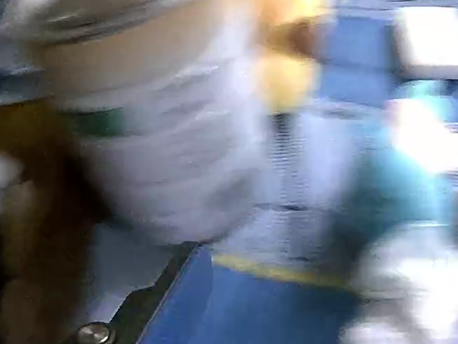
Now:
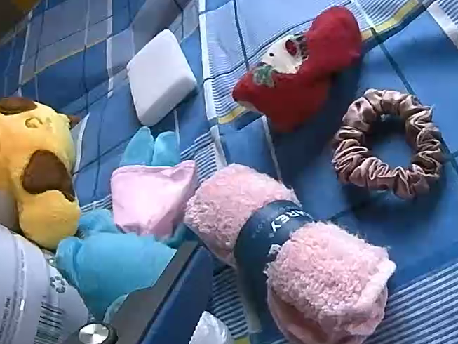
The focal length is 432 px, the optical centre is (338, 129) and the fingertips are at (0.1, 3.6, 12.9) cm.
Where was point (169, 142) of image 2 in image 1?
[445, 108]
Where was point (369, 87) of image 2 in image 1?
out of view
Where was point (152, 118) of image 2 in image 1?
[418, 72]
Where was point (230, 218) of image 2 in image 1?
out of view
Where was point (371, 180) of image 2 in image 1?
out of view
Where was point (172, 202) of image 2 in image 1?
[457, 163]
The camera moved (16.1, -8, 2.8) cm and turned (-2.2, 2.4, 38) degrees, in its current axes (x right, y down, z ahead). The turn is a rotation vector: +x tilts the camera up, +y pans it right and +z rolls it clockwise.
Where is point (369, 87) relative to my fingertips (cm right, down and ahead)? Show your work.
In image 1: out of view, so can't triangulate
Depth by eye ≈ 26.6 cm
Right of the camera = (x − centre x) × depth / focal length = (369 − 338) × 26.6 / 432 = 1.9 cm
Down from the camera = (y − centre y) × depth / focal length = (87 − 129) × 26.6 / 432 = -2.6 cm
From the fingertips = (right, down, depth) − fingertips = (1.9, -2.6, 26.6) − (0.1, 3.6, 12.9) = (1.8, -6.2, 13.7) cm
Between the fingers? no
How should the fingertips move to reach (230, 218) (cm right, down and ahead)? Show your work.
In image 1: out of view, so can't triangulate
Depth by eye ≈ 20.8 cm
Right of the camera ≈ -5.4 cm
Down from the camera ≈ 4.5 cm
From the fingertips = (right, down, depth) − fingertips = (-5.4, 4.5, 20.8) − (0.1, 3.6, 12.9) = (-5.5, 0.9, 7.9) cm
Between the fingers? no
